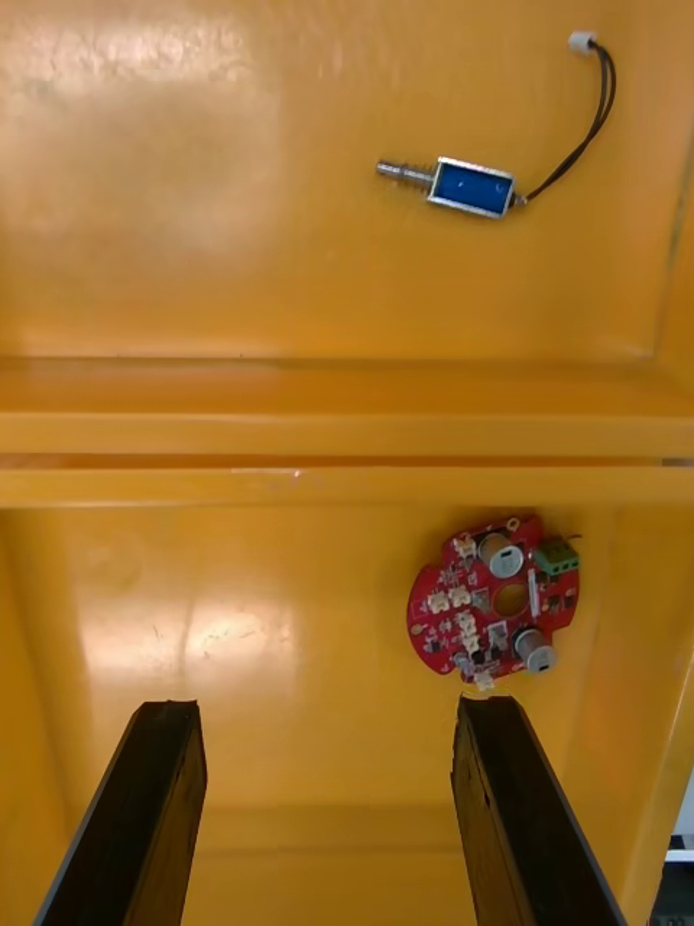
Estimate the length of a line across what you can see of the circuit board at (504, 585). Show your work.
True span ≈ 9.1 cm
Endpoints: (426, 664), (555, 535)
Span in the image = √((555 - 426)² + (664 - 535)²) = 182 px
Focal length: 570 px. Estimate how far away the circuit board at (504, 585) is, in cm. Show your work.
Distance from the camera = focal length × true span / span in the image = 570 × 9.1 / 182 = 28.5 cm
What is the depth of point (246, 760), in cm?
32.7
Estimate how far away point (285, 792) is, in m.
0.336
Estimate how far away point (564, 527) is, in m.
0.278
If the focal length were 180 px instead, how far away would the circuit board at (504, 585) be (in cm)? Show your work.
Distance from the camera = focal length × true span / span in the image = 180 × 9.1 / 182 = 9.0 cm
